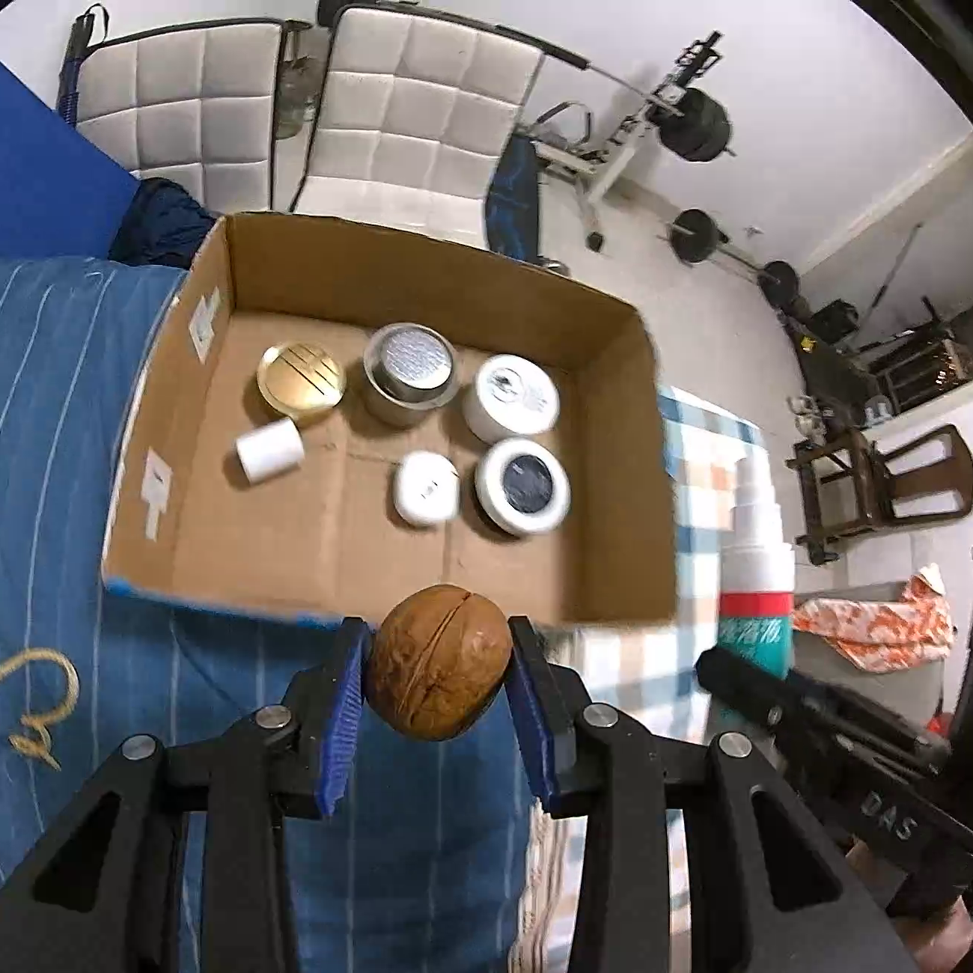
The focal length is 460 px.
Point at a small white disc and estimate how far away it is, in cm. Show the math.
Position in the image: (427, 489)
Edges: (425, 450), (425, 527)
Apparent size = 527 − 450 = 77 px
Real size ≈ 5.4 cm
Depth = focal length × real size / apparent size = 460 × 5.4 / 77 = 32.3 cm
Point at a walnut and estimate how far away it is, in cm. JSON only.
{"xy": [438, 672], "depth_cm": 9.2}
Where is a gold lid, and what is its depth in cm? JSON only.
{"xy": [302, 379], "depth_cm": 30.5}
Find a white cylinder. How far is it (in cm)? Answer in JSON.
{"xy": [270, 450], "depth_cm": 28.7}
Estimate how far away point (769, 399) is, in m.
1.700
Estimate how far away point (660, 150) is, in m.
1.415
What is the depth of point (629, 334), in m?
0.302
